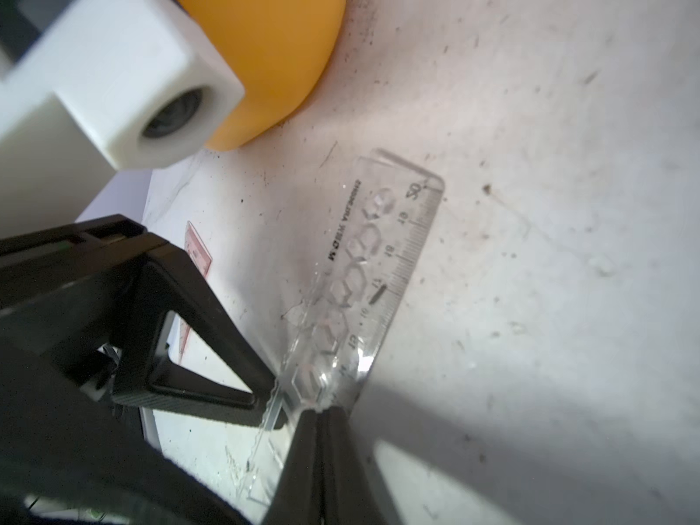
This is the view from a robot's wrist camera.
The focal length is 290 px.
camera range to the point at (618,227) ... 2.4 in
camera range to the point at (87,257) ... 3.5 in
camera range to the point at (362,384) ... 3.8 in
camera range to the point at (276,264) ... 5.6 in
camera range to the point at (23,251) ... 3.1 in
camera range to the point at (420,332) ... 3.4 in
